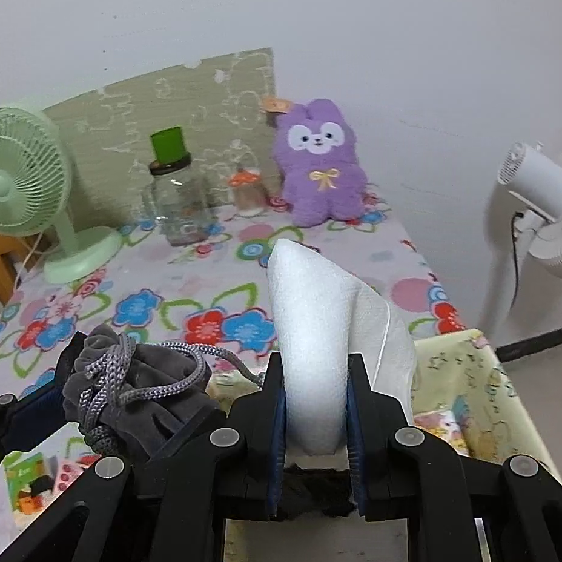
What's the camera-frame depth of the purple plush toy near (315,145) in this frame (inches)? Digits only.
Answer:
22.3
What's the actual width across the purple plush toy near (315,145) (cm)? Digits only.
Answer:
12.1
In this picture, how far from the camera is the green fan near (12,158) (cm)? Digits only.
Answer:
37.5
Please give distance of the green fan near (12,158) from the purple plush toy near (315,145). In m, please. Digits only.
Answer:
0.464
